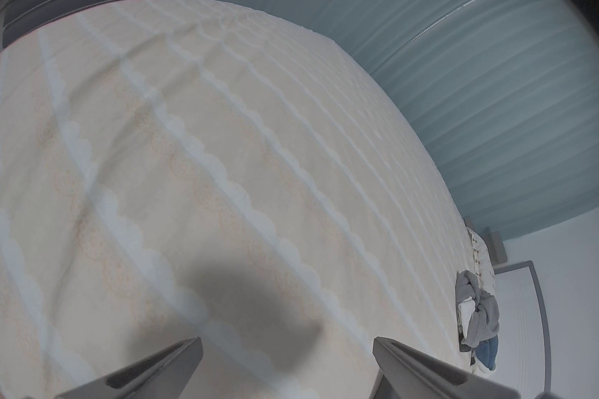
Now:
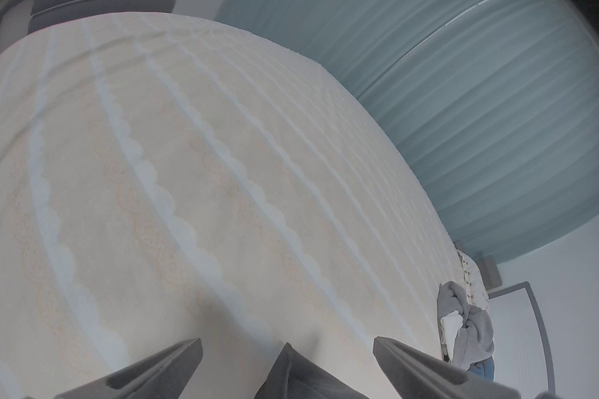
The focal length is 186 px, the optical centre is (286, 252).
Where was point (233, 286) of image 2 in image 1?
[363, 325]
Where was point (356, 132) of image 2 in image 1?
[388, 130]
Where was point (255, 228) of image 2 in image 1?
[366, 276]
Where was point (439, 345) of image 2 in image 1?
[456, 326]
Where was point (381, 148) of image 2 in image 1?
[405, 139]
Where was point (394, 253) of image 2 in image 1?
[430, 258]
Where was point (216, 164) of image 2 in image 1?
[332, 222]
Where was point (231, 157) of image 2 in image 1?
[338, 211]
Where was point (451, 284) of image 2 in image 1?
[466, 272]
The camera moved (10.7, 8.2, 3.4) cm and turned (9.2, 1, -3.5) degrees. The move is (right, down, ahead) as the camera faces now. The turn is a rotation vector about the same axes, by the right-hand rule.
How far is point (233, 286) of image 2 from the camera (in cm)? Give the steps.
Same point in image 1: (363, 325)
Lens distortion: too large to triangulate
Estimated depth: about 12.5 cm
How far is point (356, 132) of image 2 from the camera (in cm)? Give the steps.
Same point in image 1: (388, 130)
Lens distortion: too large to triangulate
Estimated depth: about 45.4 cm
